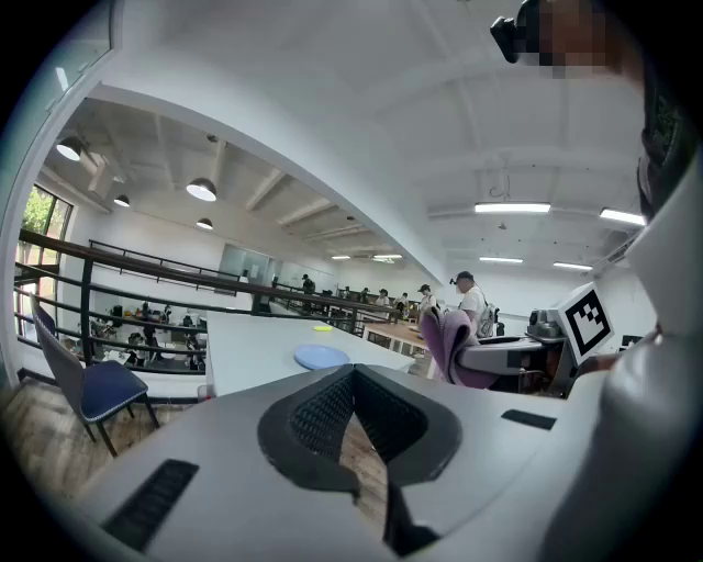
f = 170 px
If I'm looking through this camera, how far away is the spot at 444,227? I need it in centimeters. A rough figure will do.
439 cm
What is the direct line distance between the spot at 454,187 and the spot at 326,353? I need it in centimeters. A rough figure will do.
393 cm
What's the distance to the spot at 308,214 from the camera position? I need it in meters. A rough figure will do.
5.33 m
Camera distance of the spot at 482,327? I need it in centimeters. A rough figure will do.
155 cm
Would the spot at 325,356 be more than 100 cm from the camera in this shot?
No
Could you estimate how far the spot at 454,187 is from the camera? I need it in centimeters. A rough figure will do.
290 cm
